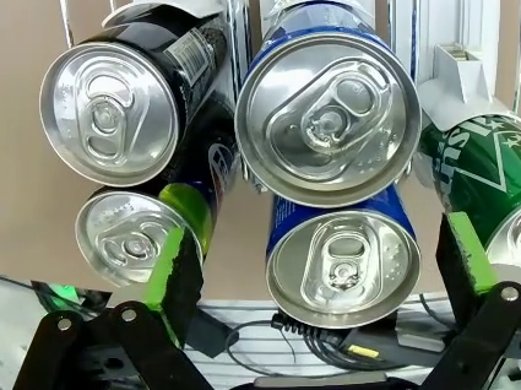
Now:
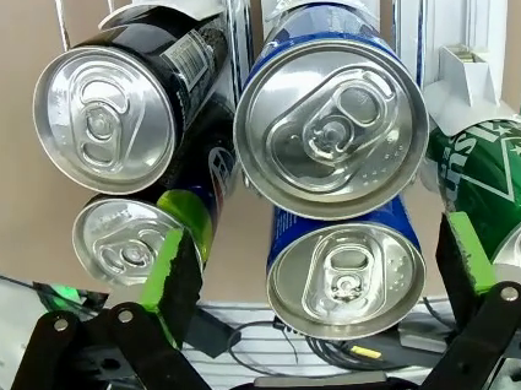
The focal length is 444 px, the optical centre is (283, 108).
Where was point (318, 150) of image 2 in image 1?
[315, 139]
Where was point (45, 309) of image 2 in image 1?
[45, 310]
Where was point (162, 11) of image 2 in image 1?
[164, 9]
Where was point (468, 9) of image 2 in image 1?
[462, 9]
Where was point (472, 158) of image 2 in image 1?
[465, 152]
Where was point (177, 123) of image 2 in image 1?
[180, 117]
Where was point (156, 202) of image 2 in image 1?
[158, 195]
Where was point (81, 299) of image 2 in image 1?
[80, 300]
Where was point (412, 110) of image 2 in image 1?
[405, 101]
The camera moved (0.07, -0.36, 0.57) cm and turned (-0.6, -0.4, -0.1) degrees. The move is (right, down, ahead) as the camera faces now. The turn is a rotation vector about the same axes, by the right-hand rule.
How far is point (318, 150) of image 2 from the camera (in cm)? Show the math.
Same point in image 1: (315, 139)
Lens distortion: small
With the camera's turn undone = (315, 139) rotated by (0.6, 0.4, 0.1) degrees = (318, 134)
Shift in y = 134 − 150 = -16 px
Pixels from centre = 134 − 108 = 26 px
Depth = (focal length × move down − pixels from centre × move ahead) / shift = (444 × (-0.36) − 26 × 0.57) / (-16) = (-159.84 − 14.82) / (-16) = -174.66 / (-16) = 10.9 cm
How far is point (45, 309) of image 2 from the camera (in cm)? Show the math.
Same point in image 1: (45, 310)
Lens distortion: too large to triangulate
Estimated depth ≈ 51.2 cm
